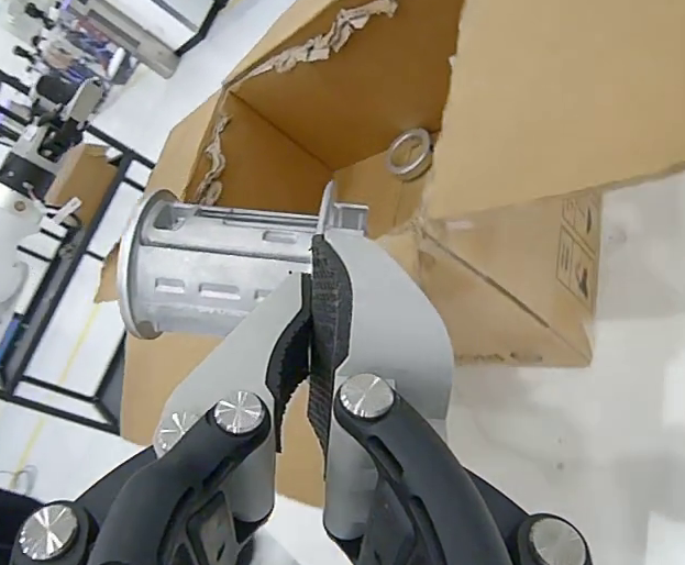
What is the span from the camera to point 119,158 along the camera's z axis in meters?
1.519

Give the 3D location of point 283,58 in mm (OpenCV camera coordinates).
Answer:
(-58, -198, 461)

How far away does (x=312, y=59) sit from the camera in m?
0.445

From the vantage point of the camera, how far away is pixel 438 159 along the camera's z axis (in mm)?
240

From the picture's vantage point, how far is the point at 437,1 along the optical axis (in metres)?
0.372

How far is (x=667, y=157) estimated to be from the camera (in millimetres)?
163

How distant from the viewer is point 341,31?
41.6cm

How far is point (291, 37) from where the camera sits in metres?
0.441

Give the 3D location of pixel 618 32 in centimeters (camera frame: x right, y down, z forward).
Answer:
(10.2, -9.3, 19.4)

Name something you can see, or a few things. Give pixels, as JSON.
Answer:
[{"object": "cylinder", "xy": [217, 264]}, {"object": "ring", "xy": [410, 152]}]

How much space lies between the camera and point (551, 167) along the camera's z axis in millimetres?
195
